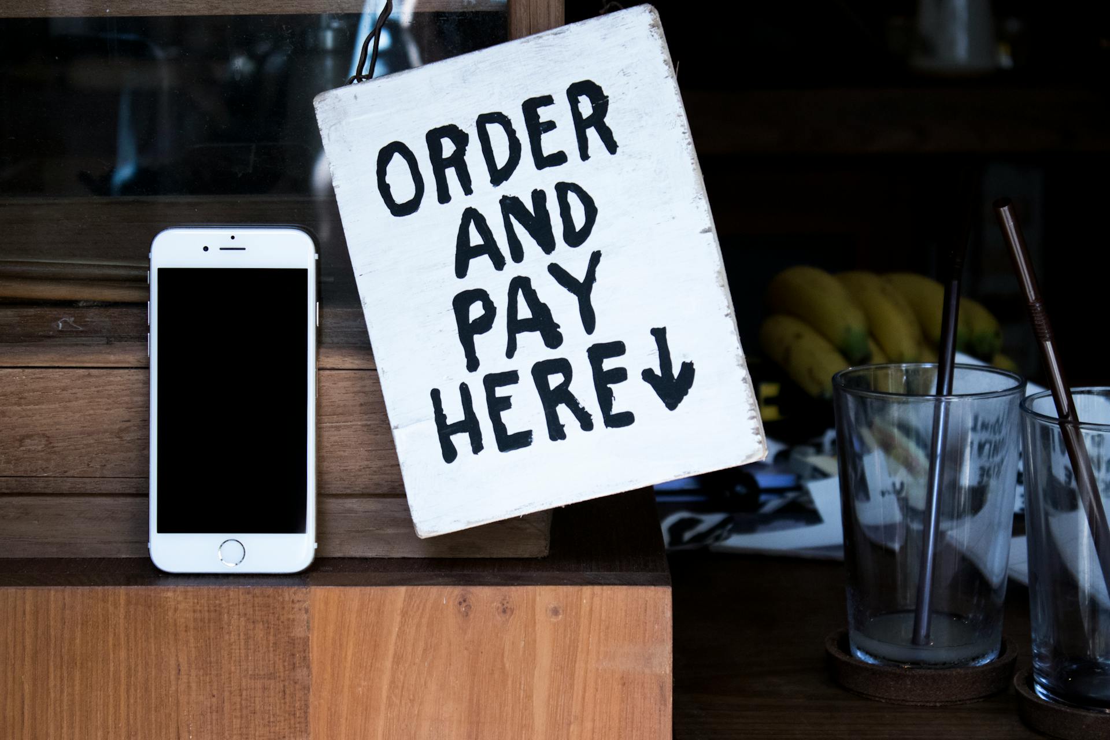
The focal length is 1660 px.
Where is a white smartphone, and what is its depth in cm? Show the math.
Location: (232, 399)
Edge pixels: (232, 569), (236, 226)
Apparent size = √((236 - 232)² + (569 - 226)²) = 343 px
True size ≈ 13.9 cm
Depth = focal length · true size / apparent size = 1660 · 13.9 / 343 = 67.3 cm
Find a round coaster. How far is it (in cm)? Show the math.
Location: (916, 678)
Edge pixels: (829, 671), (1009, 683)
Apparent size = √((1009 - 829)² + (683 - 671)²) = 180 px
True size ≈ 7.9 cm
Depth = focal length · true size / apparent size = 1660 · 7.9 / 180 = 72.9 cm
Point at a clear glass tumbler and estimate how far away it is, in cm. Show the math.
Location: (899, 508)
Edge pixels: (926, 364), (926, 666)
Apparent size = 666 - 364 = 302 px
True size ≈ 13.1 cm
Depth = focal length · true size / apparent size = 1660 · 13.1 / 302 = 72.0 cm
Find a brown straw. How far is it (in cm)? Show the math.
Location: (940, 420)
Edge pixels: (917, 643), (967, 173)
Apparent size = √((967 - 917)² + (643 - 173)²) = 473 px
True size ≈ 20.3 cm
Depth = focal length · true size / apparent size = 1660 · 20.3 / 473 = 71.2 cm
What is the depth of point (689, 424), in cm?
63.8
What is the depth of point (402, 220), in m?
0.66
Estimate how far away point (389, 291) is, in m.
0.65
